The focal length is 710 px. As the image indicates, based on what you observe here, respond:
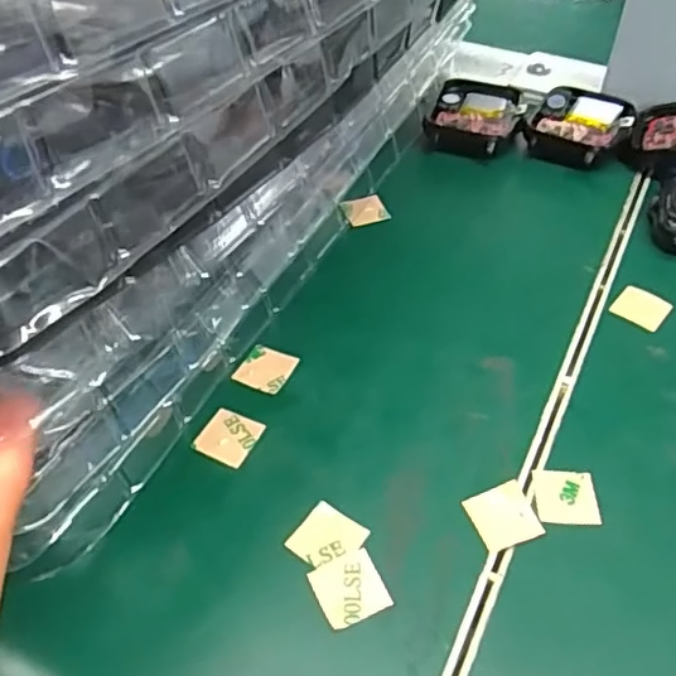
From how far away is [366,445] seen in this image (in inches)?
7.66

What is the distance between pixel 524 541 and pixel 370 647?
1.81 inches

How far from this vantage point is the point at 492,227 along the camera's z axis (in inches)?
10.55

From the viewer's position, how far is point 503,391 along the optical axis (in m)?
0.208

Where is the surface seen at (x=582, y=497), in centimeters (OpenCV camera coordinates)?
(6.3, 4.1, 18.5)

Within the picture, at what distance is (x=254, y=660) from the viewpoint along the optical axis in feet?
0.522

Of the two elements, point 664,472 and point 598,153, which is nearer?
point 664,472

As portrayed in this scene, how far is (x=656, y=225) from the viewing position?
0.844 ft

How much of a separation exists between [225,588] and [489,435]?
0.081 meters

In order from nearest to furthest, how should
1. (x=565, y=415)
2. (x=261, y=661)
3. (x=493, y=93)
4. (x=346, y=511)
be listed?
(x=261, y=661) < (x=346, y=511) < (x=565, y=415) < (x=493, y=93)

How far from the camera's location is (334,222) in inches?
10.21

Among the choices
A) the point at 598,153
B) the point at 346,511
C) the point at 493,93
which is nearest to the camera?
the point at 346,511

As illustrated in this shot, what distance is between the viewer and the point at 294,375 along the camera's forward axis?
21.3 centimetres

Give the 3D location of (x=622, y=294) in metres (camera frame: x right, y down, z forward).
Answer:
(0.094, -0.014, 0.237)

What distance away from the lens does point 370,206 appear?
27.0 cm

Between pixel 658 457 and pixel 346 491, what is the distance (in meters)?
0.086

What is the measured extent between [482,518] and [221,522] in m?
0.066

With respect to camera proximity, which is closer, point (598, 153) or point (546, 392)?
point (546, 392)

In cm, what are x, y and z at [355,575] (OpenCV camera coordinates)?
(0.4, 5.7, 17.0)

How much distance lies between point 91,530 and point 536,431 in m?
0.120

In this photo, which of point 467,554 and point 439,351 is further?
point 439,351

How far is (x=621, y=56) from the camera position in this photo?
0.301 m

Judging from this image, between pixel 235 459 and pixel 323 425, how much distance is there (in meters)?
0.026
